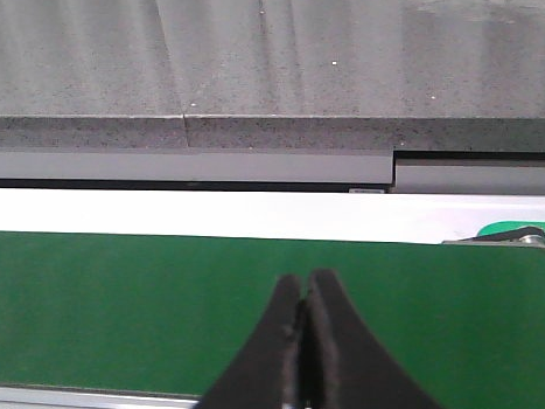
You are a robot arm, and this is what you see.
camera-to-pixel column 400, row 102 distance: 59 centimeters.
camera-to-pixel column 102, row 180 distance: 67 centimeters.
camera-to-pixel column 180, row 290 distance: 41 centimeters.
